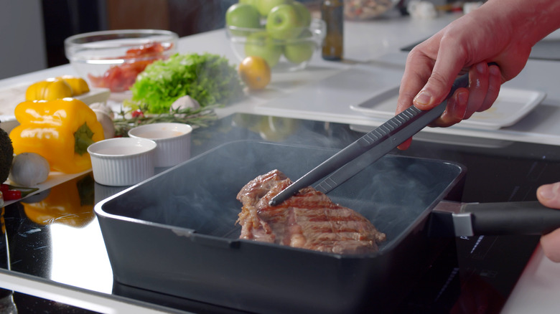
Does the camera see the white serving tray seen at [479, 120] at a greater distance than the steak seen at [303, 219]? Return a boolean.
True

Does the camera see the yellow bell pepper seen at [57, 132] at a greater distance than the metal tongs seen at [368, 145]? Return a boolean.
True

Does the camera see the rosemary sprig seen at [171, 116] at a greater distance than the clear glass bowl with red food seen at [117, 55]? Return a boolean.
False

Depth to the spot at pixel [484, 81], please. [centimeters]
108.8 cm

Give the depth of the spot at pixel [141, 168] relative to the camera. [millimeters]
1094 mm

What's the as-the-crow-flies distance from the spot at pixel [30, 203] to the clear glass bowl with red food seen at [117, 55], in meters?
0.551 m

